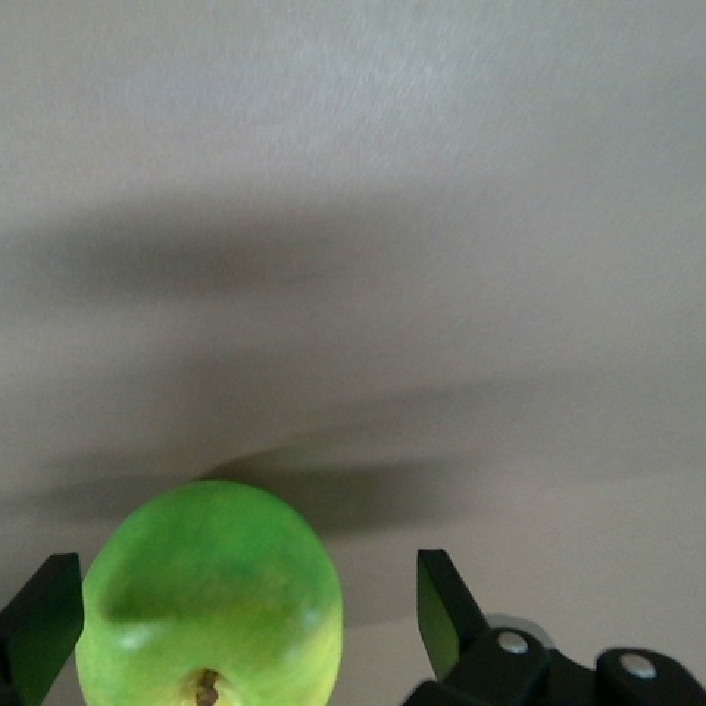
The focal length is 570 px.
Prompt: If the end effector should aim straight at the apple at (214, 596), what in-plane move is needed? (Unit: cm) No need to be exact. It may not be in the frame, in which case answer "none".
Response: Approximately 1 cm to the left and 1 cm down.

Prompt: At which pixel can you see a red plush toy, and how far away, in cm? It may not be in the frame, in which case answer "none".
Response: none

